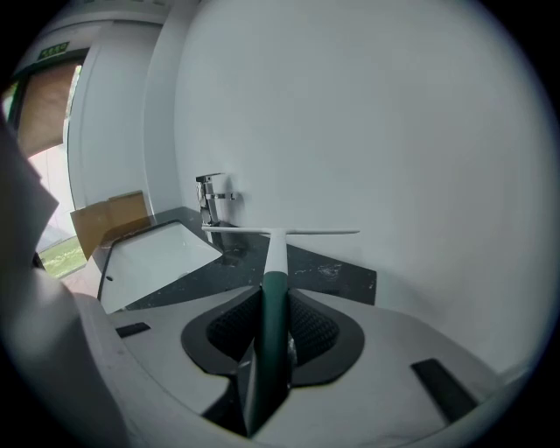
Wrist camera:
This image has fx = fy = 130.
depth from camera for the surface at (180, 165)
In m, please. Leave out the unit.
0.631
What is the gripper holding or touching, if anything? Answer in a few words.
a squeegee with a green and white handle
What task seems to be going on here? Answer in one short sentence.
A dark countertop beside a sink seems to be getting wiped with a squeegee.
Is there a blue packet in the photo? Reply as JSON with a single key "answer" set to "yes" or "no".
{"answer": "no"}
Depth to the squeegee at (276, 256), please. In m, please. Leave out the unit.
0.115
